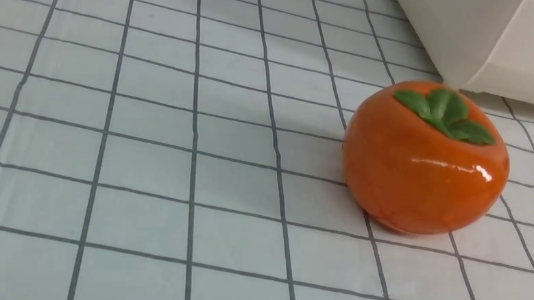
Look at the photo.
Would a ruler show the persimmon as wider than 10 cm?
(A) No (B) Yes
A
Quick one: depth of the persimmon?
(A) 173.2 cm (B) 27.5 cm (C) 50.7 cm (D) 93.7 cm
B
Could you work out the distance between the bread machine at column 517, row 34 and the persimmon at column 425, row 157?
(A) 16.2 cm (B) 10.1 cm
A
